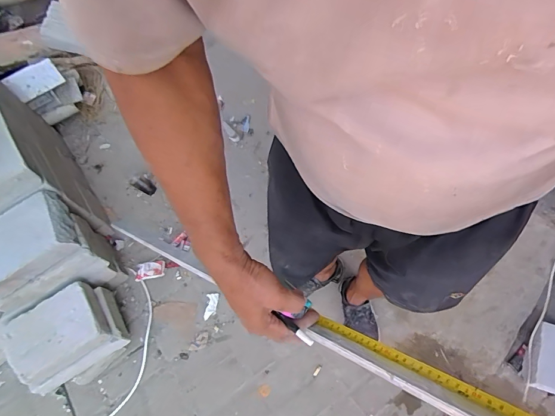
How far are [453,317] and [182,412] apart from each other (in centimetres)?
93.3

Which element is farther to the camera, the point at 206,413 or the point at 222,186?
the point at 206,413

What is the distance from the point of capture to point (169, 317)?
126.9cm

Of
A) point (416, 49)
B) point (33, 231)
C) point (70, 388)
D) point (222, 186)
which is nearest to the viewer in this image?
point (416, 49)

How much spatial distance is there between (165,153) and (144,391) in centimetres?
108.5

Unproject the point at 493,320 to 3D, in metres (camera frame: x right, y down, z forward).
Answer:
(0.705, 0.370, 1.105)

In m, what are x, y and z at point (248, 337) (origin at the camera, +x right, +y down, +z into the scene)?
(-0.097, 0.450, 1.220)

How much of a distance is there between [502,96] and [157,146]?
0.293m

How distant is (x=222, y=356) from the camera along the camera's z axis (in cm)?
120.1

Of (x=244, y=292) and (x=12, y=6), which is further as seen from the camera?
(x=12, y=6)

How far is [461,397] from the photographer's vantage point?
317 millimetres

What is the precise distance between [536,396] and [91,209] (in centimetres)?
166.1

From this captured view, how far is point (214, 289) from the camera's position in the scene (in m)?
1.300

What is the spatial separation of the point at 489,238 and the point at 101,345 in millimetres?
1103

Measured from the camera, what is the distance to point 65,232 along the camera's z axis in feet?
3.567

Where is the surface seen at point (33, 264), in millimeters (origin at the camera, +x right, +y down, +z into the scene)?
(-672, 161, 1037)

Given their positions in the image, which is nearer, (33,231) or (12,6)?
(33,231)

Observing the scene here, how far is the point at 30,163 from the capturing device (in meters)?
1.166

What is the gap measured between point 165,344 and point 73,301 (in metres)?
0.316

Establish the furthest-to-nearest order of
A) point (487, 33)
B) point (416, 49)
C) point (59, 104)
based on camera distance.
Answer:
point (59, 104)
point (416, 49)
point (487, 33)

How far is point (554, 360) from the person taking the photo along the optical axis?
101.0 cm

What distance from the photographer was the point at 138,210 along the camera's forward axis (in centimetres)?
147.0

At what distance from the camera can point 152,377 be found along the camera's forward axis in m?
1.180
